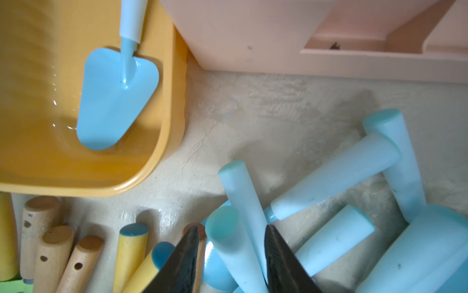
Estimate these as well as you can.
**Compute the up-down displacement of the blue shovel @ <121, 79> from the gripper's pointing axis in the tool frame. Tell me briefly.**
Should be 2.7in up.

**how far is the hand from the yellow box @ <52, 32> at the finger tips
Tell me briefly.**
Close to 9.9in.

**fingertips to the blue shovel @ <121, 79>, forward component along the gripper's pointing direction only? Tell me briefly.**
Roughly 4.0in ahead of the tips.

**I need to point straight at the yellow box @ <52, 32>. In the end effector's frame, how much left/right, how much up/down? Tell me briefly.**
Move 7.2in left and 4.3in up.

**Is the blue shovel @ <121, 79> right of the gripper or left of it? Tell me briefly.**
Left!

